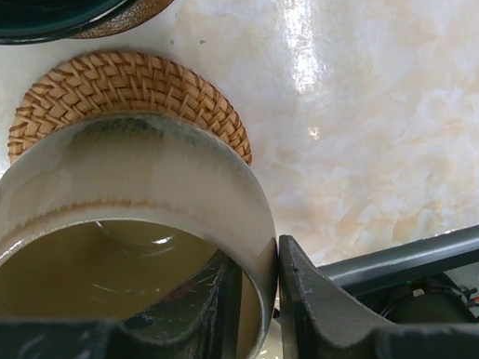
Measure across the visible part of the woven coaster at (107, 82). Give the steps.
Physical span ≈ 9.0 cm
Edge pixels: (19, 106), (233, 108)
Apparent span = √((233 - 19)² + (108 - 106)²) = 214 px
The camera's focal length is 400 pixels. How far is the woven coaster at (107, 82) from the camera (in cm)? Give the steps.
Depth = focal length · physical span / apparent span = 400 · 9.0 / 214 = 16.8 cm
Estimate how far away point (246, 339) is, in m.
0.134
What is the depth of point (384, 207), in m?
0.234
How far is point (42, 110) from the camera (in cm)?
16.8
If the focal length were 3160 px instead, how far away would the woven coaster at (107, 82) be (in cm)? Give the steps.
Depth = focal length · physical span / apparent span = 3160 · 9.0 / 214 = 132.9 cm
